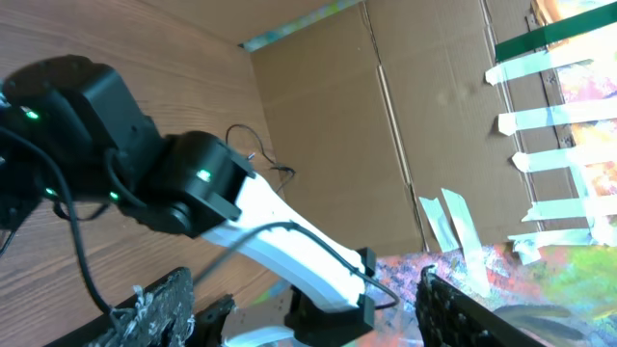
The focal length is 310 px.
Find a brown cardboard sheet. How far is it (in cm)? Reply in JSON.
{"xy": [315, 67], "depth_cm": 107.3}
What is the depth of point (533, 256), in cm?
87.3
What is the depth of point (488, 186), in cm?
89.8
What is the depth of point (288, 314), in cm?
41.8
